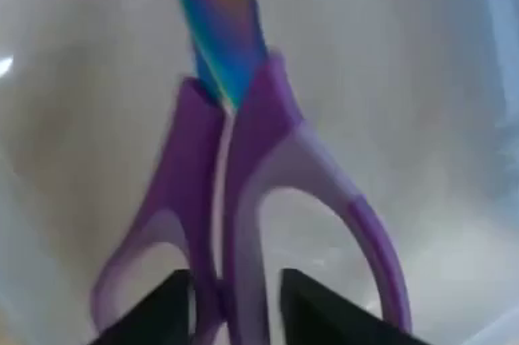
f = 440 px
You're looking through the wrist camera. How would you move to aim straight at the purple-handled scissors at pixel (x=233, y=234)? Left 0.2 inches, up 0.7 inches
